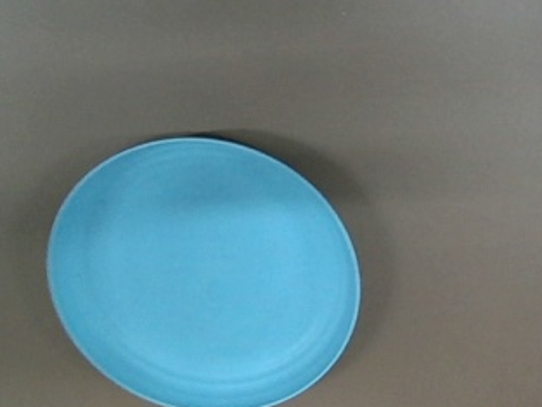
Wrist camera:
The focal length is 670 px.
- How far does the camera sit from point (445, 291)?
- Approximately 17.2 in
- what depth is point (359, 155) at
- Approximately 16.1 in
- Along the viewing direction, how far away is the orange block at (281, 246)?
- There isn't an orange block in this view.
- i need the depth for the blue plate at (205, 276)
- Approximately 17.9 in
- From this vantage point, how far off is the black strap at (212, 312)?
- I can't answer that: there isn't a black strap in the photo.
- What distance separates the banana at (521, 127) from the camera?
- I don't see the banana anywhere in the frame.
